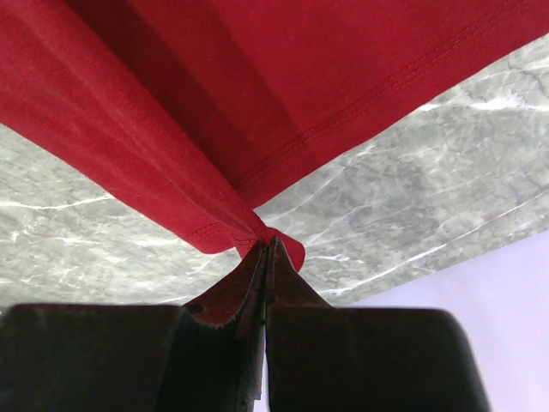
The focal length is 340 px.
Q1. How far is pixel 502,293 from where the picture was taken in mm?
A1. 278

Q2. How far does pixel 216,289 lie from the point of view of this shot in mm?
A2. 89

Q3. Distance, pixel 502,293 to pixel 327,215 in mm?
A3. 177

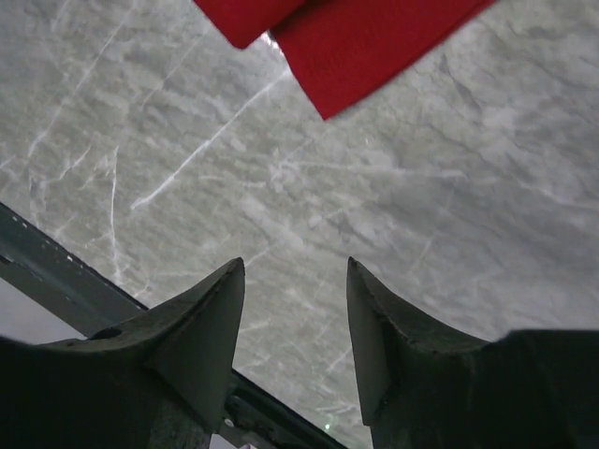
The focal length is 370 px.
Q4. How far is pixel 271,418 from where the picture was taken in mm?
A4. 346

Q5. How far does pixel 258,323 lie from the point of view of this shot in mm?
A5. 286

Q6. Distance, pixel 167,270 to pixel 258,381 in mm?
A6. 130

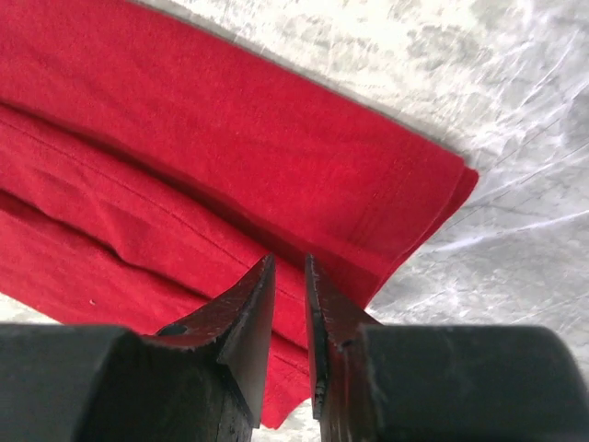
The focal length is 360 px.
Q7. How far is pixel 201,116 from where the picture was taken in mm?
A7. 153

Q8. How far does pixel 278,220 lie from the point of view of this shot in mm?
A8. 174

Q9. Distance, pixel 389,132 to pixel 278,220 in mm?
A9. 67

